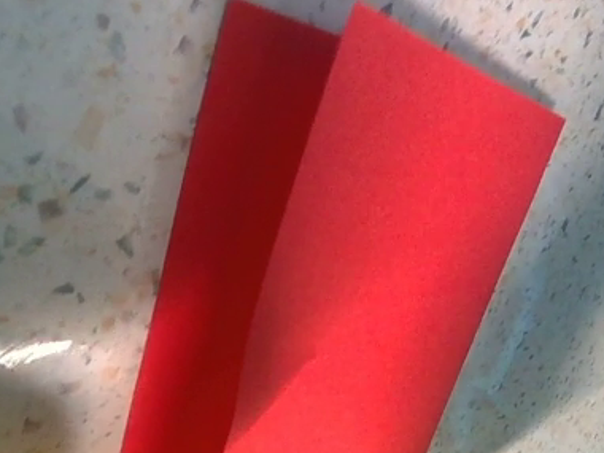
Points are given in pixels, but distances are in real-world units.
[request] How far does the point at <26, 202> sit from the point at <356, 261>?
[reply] 6.2 centimeters
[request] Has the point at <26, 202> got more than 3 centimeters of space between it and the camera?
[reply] yes
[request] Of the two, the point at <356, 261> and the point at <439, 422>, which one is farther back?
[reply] the point at <439, 422>
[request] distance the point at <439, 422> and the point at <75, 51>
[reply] 14.5 centimeters
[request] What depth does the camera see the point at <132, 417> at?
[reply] 9.6 centimeters
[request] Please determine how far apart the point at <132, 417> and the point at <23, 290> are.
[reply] 3.1 centimeters
